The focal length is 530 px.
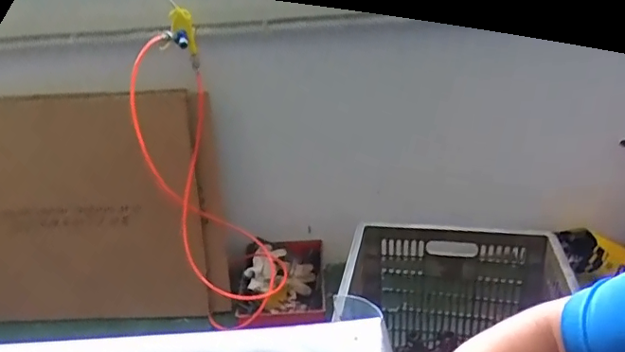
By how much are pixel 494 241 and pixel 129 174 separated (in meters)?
1.01

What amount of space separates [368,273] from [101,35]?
0.95 m

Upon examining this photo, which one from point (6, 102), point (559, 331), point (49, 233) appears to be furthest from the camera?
point (49, 233)

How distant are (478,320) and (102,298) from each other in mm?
1167

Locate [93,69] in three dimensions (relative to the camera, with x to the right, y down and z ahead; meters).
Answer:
(-0.597, -0.290, 1.431)

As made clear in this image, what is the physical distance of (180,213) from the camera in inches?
60.46

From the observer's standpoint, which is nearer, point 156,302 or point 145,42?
point 145,42

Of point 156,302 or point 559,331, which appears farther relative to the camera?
point 156,302

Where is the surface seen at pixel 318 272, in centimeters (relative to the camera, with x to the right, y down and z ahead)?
(2.1, 32.1, 175.6)

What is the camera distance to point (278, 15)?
0.90 metres

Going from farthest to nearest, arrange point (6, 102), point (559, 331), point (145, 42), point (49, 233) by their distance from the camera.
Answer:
1. point (49, 233)
2. point (6, 102)
3. point (145, 42)
4. point (559, 331)

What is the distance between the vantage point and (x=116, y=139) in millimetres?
1430

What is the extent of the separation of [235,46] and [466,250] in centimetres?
76.5

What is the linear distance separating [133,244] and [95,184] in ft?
0.73

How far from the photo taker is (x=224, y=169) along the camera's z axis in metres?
1.60

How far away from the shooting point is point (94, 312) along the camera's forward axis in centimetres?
172.3

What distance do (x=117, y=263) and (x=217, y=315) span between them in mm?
352

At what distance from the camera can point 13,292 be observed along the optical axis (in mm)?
1693

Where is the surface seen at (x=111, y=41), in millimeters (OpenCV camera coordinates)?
(-524, -352, 1368)

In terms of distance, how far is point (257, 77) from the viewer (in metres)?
1.15

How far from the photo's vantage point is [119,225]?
1.59m

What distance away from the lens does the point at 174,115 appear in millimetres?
1427

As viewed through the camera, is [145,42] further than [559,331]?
Yes
